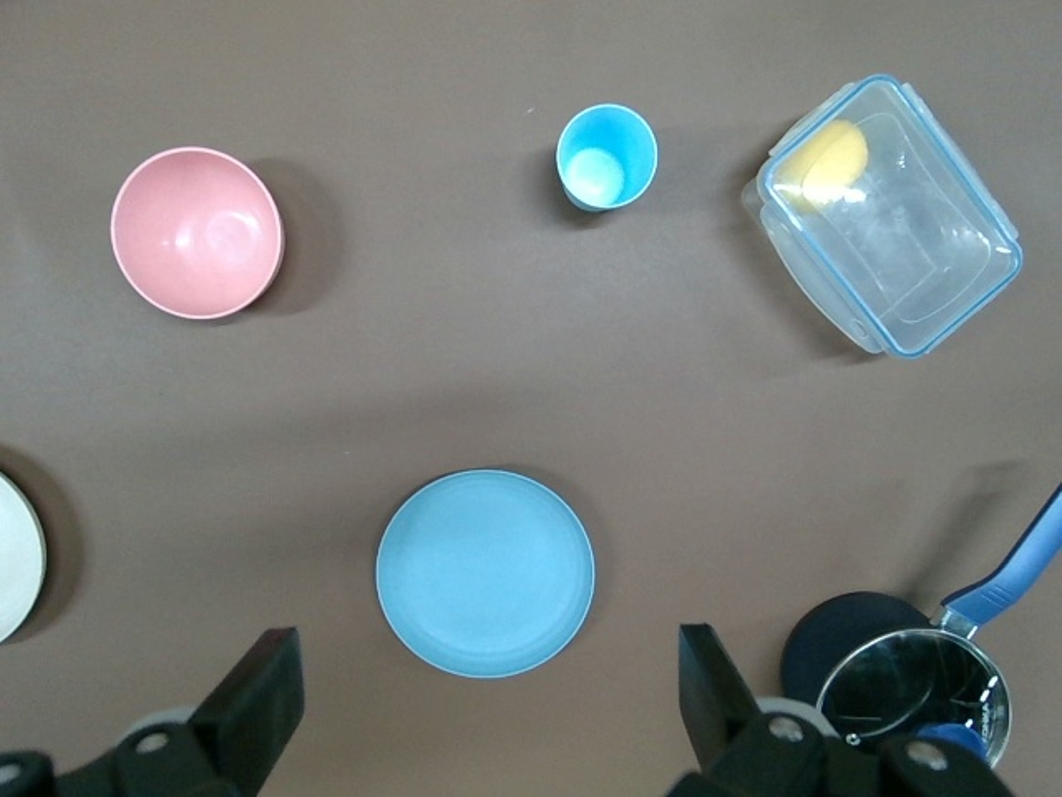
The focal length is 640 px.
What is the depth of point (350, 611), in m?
0.609
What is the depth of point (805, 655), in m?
0.582
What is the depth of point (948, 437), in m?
0.597
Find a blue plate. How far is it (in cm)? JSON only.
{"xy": [487, 575], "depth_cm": 60.3}
